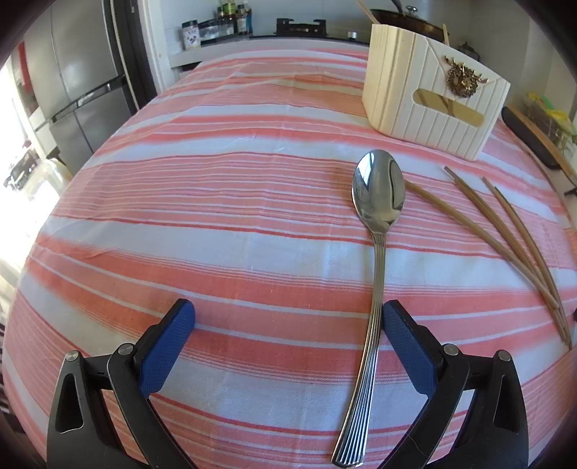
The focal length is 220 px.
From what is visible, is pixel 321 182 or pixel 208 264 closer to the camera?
pixel 208 264

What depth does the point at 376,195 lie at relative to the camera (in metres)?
0.14

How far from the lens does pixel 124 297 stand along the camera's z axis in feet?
0.36

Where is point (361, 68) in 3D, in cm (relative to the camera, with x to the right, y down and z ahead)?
(17.3, -39.5, 38.4)

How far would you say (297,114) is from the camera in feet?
0.73

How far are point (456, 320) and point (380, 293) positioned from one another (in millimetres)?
58

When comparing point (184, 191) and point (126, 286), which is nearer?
point (126, 286)

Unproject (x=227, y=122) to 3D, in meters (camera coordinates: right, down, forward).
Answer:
(-0.066, -0.130, 0.218)

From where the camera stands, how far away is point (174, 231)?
138 millimetres

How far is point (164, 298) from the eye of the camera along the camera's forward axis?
0.366 ft

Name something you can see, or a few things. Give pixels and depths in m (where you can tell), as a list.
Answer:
- grey fridge [72,83]
- white ribbed utensil holder [426,97]: 0.156 m
- steel spoon [375,231]: 0.135 m

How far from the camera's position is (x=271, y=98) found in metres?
0.25

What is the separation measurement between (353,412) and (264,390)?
1.77 inches

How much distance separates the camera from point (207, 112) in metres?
0.24

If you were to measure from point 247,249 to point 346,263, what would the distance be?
0.06 meters

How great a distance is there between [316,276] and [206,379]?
8.1 centimetres

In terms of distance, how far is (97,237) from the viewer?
136mm

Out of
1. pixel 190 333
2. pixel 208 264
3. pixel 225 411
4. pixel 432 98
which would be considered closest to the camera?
pixel 225 411
